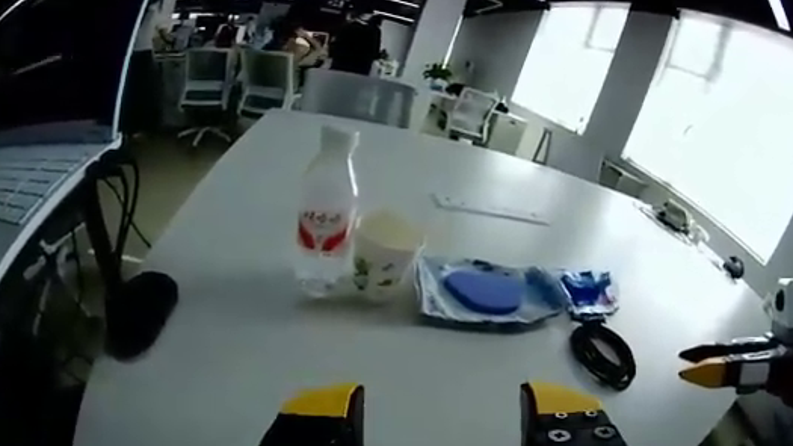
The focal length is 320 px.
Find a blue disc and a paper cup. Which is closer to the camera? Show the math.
Blue disc: at (488, 294), depth ≈ 39.8 cm
Paper cup: at (388, 242), depth ≈ 32.0 cm
Depths: 32.0 < 39.8
Closer: paper cup
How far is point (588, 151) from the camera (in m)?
1.705
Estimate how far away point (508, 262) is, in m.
0.507
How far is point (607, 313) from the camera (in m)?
0.464
